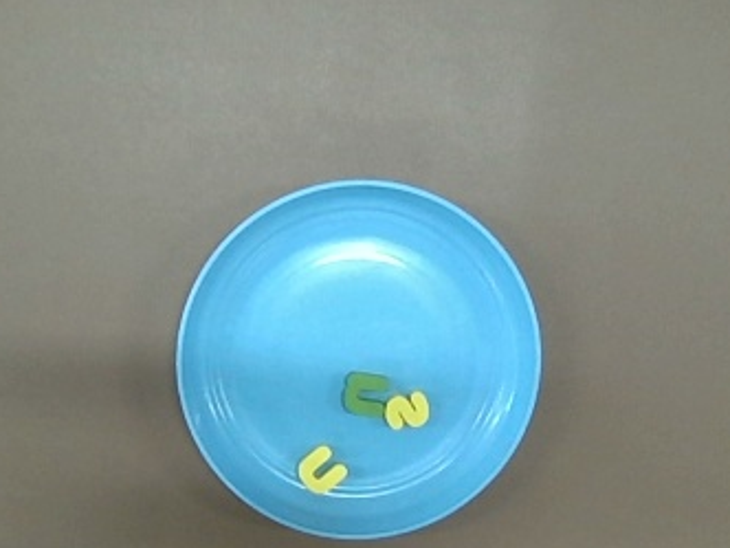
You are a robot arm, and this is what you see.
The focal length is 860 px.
For the blue plate, the width is 20 centimetres.
Looking through the camera, the blue plate is about 47 centimetres away.
